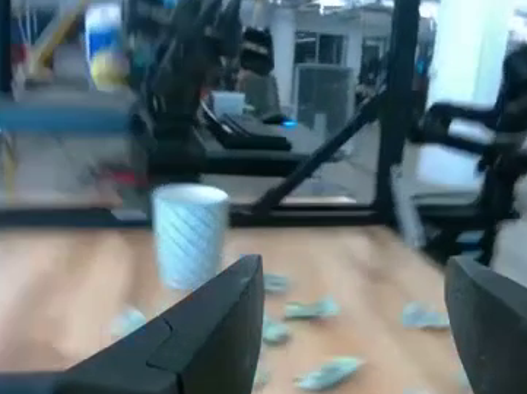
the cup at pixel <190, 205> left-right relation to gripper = left
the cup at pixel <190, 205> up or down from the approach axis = down
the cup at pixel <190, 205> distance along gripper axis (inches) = 14
